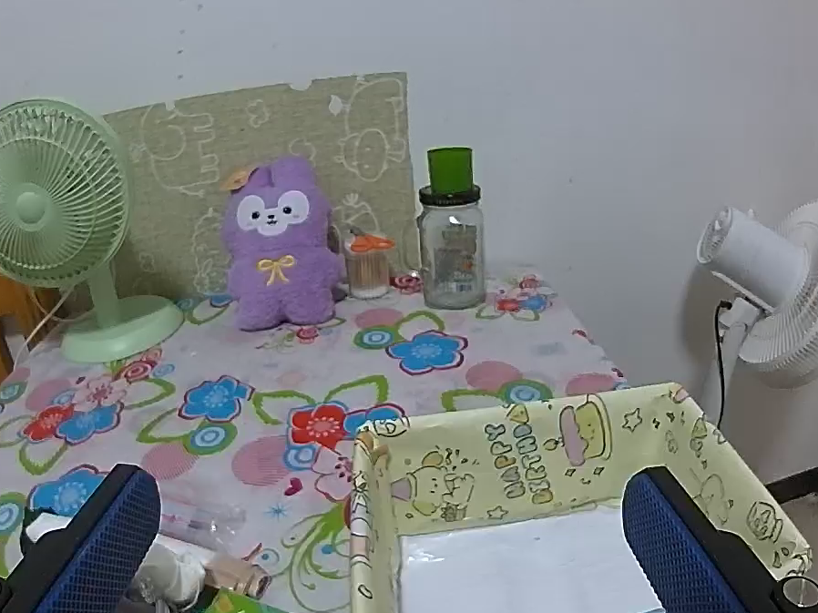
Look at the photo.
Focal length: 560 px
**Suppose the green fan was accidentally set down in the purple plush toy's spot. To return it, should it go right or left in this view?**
Left.

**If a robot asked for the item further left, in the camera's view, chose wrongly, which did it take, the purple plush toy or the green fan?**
The purple plush toy.

